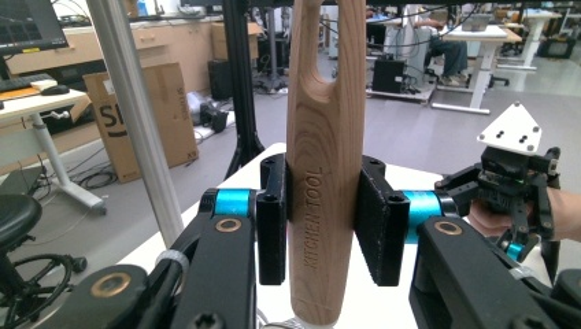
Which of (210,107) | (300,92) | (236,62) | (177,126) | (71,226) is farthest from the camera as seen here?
(210,107)

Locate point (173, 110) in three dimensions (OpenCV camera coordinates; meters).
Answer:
(-0.746, -0.343, 1.887)

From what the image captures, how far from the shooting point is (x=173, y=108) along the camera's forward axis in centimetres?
188.1

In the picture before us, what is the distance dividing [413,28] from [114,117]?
9.880ft

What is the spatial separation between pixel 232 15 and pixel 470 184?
1.249 meters

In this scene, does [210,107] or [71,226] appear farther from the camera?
[210,107]

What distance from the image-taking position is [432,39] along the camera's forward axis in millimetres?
3371

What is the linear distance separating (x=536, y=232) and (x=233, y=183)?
527 mm

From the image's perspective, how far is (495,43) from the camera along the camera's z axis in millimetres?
2628

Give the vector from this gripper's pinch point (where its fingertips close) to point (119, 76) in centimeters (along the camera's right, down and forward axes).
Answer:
(-11.1, -6.0, 6.1)

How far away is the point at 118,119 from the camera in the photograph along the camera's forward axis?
170.4 cm

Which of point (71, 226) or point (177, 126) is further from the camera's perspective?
point (177, 126)

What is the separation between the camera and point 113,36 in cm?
16.7

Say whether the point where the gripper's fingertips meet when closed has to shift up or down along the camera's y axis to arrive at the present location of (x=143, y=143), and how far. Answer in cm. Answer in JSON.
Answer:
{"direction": "up", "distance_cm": 2.1}

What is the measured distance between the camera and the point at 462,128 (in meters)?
2.536

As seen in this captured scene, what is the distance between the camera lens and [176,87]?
6.024 feet

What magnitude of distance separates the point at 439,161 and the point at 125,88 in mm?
2191

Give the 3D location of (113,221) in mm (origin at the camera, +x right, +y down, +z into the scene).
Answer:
(-920, 295, 1530)

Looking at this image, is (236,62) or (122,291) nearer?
(122,291)

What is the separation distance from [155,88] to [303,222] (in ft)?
6.267

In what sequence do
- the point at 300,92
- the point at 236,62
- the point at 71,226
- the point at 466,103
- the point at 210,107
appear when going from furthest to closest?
the point at 466,103 → the point at 210,107 → the point at 71,226 → the point at 236,62 → the point at 300,92

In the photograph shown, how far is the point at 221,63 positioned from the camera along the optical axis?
3.109m

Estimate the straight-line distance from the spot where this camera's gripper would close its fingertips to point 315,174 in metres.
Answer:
0.023

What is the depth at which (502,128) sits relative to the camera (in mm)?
317

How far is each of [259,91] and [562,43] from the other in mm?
4926

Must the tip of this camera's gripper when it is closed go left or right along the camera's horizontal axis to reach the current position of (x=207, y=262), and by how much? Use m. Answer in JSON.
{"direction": "left", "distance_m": 0.026}

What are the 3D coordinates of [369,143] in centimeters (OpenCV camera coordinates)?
(61.3, -16.5, 232.5)
